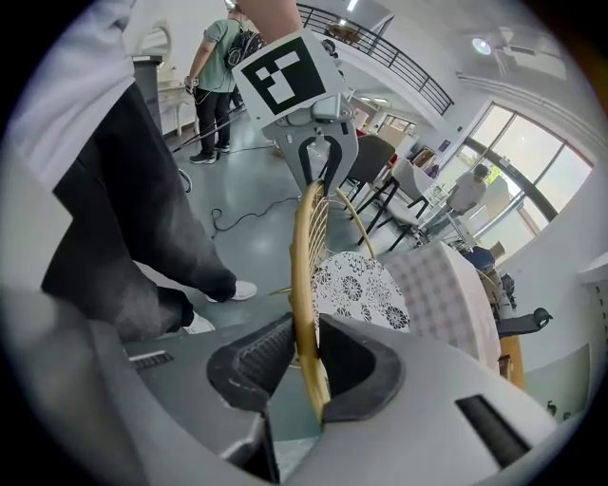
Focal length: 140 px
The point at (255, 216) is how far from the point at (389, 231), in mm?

1655

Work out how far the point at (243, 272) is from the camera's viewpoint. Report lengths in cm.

79.9

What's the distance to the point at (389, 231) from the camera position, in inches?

68.8

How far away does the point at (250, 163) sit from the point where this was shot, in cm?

144.1

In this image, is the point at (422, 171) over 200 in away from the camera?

Nope

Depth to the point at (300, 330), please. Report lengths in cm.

9.8

